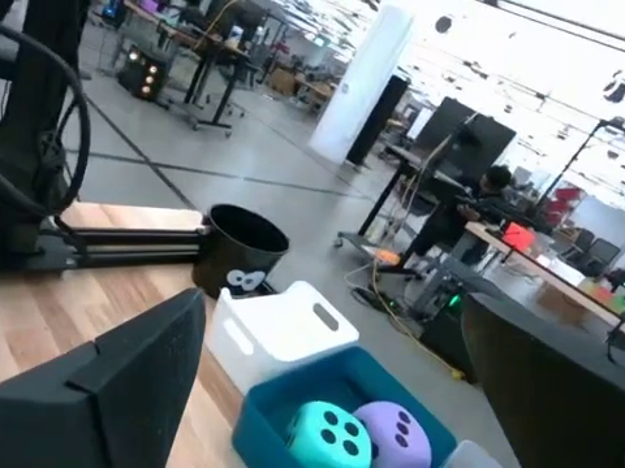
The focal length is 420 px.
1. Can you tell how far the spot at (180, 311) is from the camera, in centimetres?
8.9 centimetres
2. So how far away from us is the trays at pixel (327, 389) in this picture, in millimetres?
617 millimetres
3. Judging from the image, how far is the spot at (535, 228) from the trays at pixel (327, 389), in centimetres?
310.6 centimetres
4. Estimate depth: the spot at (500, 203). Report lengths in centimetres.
358.3 centimetres
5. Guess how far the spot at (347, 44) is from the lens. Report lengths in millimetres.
6041 millimetres
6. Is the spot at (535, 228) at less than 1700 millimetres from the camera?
no
